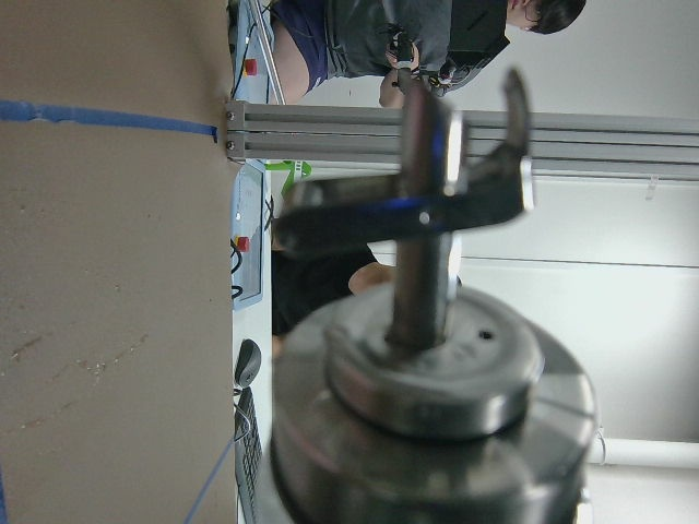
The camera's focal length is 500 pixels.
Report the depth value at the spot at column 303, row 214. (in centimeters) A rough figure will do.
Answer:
About 13 cm
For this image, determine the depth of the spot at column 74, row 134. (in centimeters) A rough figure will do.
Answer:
About 30 cm
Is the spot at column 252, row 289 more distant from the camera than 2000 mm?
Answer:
No
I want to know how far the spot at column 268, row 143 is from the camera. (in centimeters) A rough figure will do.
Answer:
About 57 cm
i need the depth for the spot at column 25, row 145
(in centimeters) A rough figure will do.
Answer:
About 26 cm
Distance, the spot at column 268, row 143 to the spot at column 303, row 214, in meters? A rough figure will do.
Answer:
About 0.47 m
